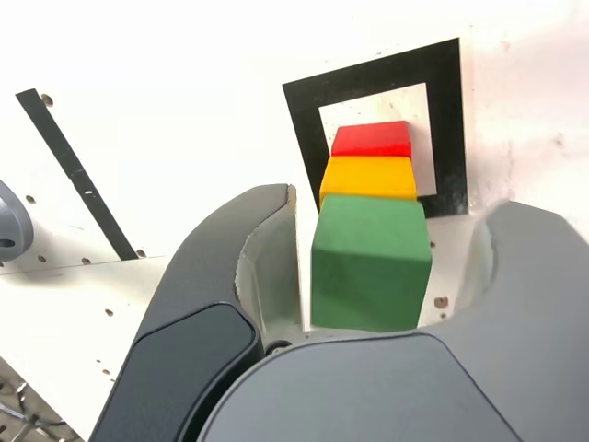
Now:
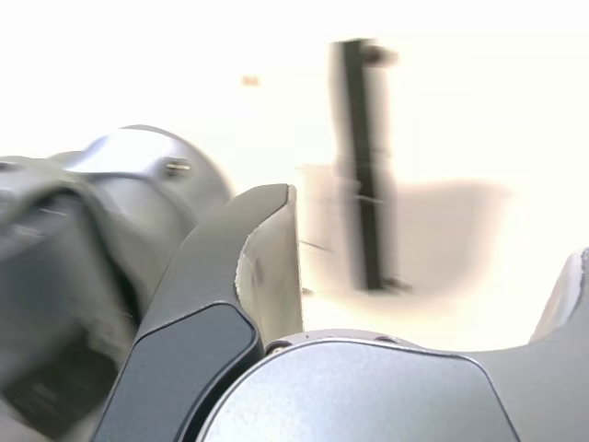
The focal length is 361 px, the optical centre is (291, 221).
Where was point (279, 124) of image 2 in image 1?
[12, 147]
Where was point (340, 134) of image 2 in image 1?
[46, 150]
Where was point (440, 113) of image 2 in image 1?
[90, 131]
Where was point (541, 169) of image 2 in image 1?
[167, 161]
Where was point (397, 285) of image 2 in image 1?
[135, 251]
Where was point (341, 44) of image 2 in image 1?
[17, 95]
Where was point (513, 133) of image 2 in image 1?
[137, 139]
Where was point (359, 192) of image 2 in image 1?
[77, 187]
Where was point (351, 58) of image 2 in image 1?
[26, 102]
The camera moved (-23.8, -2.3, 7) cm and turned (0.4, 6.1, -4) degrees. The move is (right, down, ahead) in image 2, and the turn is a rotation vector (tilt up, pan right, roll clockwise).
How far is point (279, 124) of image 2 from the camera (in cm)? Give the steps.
In image 1: (12, 147)
Lens distortion: small
Corrected for the turn = (12, 147) rotated by (-0.4, -6.1, 4) degrees = (-48, 120)
Shift in x = -48 - 279 = -327 px
Pixels from centre = -48 - 291 = -339 px
Depth = (focal length * move right - pixels from centre * move ahead) / shift = (361 * (-23.8) - (-339) * 7) / (-327) = (-8591.8 - (-2373)) / (-327) = -6218.8 / (-327) = 19.0 cm
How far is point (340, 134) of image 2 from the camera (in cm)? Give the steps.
In image 1: (46, 150)
Lens distortion: small
Corrected for the turn = (46, 150) rotated by (-0.4, -6.1, 4) degrees = (-8, 127)
Shift in x = -8 - 340 = -348 px
Pixels from centre = -8 - 291 = -299 px
Depth = (focal length * move right - pixels from centre * move ahead) / shift = (361 * (-23.8) - (-299) * 7) / (-348) = (-8591.8 - (-2093)) / (-348) = -6498.8 / (-348) = 18.7 cm
